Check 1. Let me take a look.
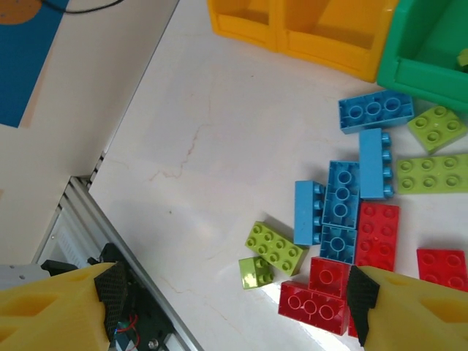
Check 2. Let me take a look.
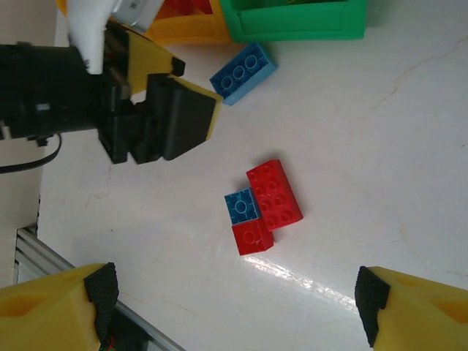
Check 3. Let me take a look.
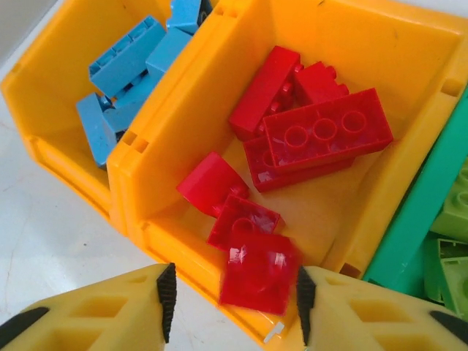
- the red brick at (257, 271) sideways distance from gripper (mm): 10 to the right
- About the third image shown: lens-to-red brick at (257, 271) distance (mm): 134
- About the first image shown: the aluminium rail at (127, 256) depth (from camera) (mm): 469
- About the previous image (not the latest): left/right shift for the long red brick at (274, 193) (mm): 37 to the right
